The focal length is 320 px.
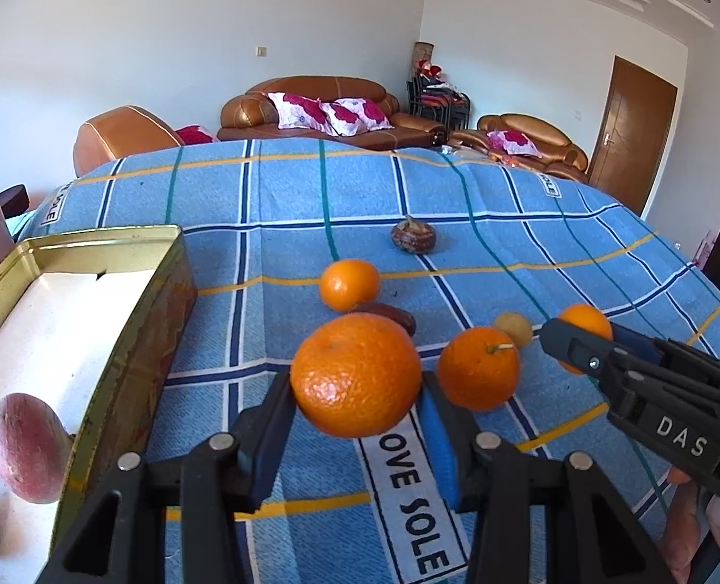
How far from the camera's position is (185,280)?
0.190 metres

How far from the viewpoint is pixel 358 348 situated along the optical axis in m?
0.103

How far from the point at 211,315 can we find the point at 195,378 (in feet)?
0.173

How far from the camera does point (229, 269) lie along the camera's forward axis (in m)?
0.240

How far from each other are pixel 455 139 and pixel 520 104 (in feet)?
3.909

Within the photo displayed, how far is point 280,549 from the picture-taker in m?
0.096

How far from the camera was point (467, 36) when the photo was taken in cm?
300.9

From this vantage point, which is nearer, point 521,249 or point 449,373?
point 449,373

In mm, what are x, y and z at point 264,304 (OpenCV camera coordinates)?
(-63, 8, 206)

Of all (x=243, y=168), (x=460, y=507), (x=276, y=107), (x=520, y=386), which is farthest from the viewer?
(x=276, y=107)

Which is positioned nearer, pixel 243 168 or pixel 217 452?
pixel 217 452

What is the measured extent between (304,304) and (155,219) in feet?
0.603

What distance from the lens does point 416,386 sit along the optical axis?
0.347 ft

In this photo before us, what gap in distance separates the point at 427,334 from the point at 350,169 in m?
0.190

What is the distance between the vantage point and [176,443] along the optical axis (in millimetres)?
127

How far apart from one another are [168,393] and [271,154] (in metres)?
0.250

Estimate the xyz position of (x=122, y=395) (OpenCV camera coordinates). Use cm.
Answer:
(-10.4, 4.5, 10.8)

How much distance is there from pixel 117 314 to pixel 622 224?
58.9 centimetres

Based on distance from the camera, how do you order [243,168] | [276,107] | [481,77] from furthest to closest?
1. [481,77]
2. [276,107]
3. [243,168]

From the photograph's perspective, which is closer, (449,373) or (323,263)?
(449,373)

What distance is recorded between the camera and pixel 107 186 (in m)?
0.249

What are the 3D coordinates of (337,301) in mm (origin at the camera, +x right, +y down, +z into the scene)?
(-14, 6, 202)

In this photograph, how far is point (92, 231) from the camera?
18.0cm
